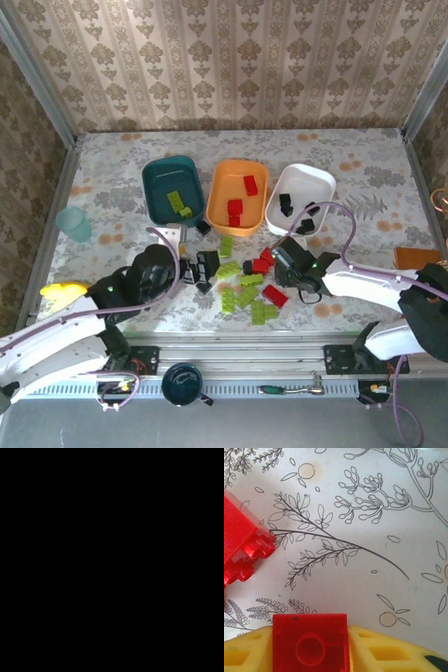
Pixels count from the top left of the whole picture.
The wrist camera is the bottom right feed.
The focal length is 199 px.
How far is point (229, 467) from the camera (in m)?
0.111
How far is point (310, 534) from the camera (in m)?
0.106
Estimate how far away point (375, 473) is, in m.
0.103
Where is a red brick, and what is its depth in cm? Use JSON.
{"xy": [309, 642], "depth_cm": 8.0}
